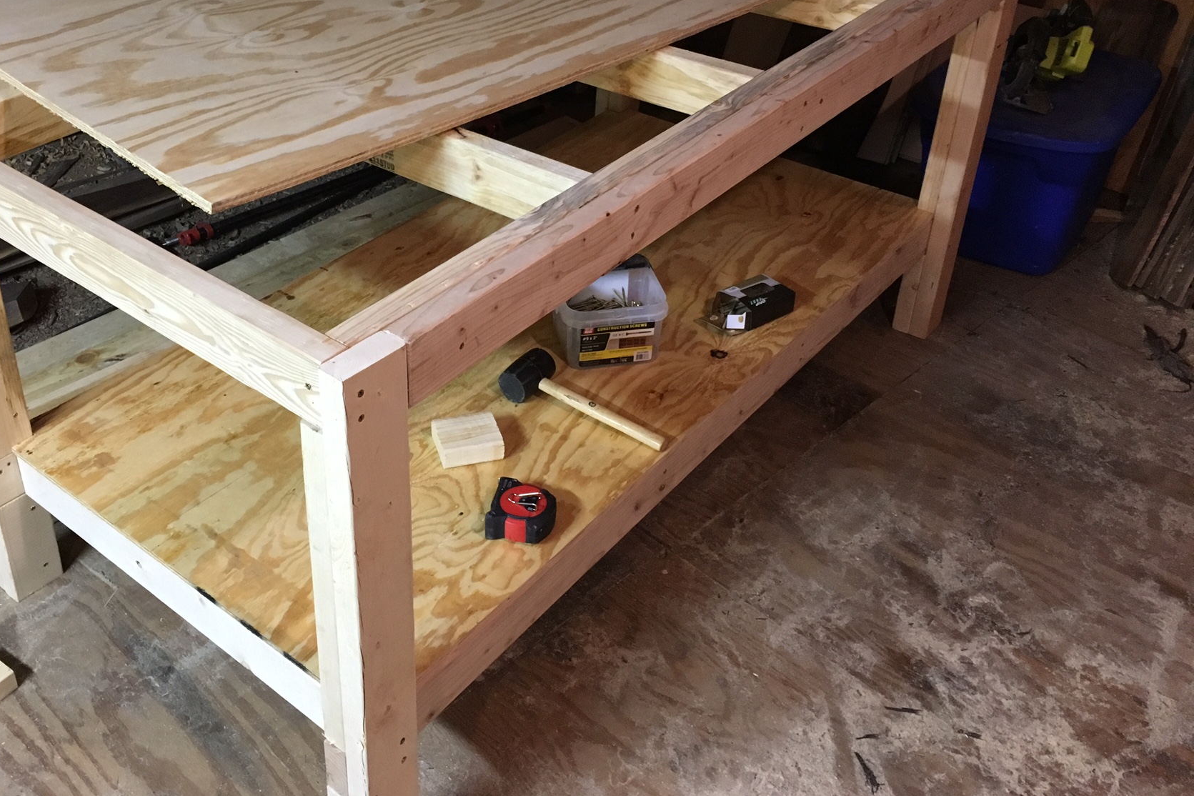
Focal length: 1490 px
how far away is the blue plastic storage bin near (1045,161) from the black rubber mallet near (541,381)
1.45 metres
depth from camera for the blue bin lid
3.32 metres
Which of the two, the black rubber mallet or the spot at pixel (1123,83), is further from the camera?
the spot at pixel (1123,83)
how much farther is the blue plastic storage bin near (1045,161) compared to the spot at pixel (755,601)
0.73 metres
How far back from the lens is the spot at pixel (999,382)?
3.18 metres
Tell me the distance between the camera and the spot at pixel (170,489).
2.34 metres
